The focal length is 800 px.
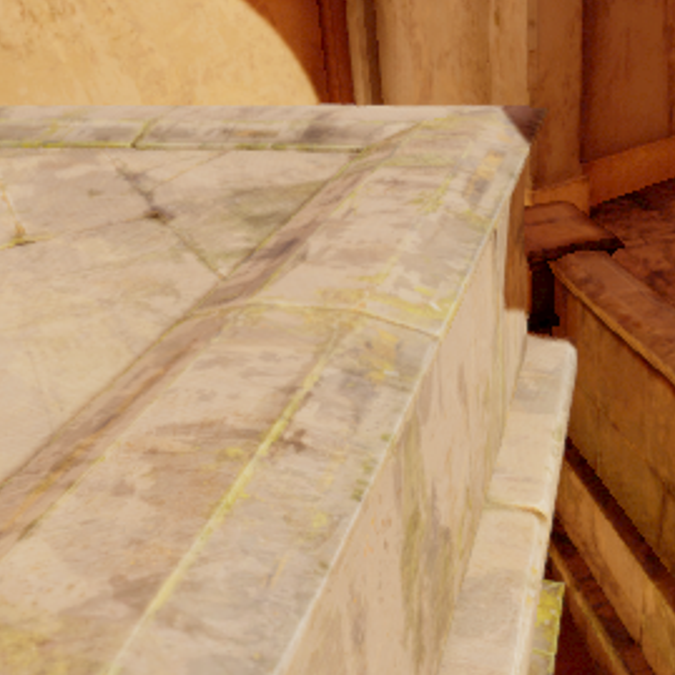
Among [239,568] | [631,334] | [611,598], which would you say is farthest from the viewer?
[611,598]

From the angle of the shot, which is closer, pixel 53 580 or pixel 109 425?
pixel 53 580

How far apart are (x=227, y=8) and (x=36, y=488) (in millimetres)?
8605

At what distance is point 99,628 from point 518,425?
73.8 inches

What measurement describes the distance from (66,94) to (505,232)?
7174 millimetres

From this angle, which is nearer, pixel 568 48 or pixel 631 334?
pixel 631 334

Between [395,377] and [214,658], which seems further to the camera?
[395,377]

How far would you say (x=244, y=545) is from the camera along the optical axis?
2.93ft

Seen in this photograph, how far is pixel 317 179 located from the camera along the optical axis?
2107 millimetres

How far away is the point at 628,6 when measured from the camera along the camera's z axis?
24.1 feet

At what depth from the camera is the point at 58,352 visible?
4.66ft

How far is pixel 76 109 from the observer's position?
2.88 metres

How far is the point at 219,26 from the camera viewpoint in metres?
8.77

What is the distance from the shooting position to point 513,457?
237cm

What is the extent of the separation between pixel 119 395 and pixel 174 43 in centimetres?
819

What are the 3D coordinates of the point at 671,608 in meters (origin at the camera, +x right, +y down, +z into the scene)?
(1.55, 1.24, 3.62)

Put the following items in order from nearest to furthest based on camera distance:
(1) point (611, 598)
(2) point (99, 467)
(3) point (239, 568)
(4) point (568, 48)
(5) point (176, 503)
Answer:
(3) point (239, 568) < (5) point (176, 503) < (2) point (99, 467) < (1) point (611, 598) < (4) point (568, 48)

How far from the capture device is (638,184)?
829 cm

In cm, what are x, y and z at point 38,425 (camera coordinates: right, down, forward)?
(-42, 12, 123)

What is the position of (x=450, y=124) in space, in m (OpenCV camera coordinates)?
(0.33, -0.62, 2.26)

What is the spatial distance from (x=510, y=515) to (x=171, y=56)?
7.69 m

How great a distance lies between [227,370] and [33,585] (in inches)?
16.2

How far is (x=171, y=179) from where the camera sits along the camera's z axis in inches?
87.8
